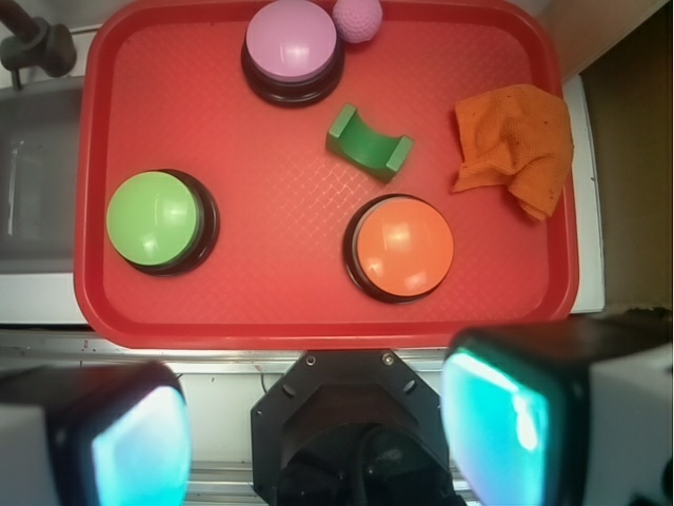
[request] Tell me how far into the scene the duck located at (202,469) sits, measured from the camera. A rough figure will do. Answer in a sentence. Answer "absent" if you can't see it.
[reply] absent
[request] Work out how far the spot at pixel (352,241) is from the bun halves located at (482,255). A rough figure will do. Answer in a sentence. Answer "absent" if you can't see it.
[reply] absent
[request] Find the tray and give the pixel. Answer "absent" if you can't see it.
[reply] (274,306)
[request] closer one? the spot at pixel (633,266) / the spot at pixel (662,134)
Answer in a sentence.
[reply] Between the spot at pixel (633,266) and the spot at pixel (662,134), the lens is nearest to the spot at pixel (662,134).
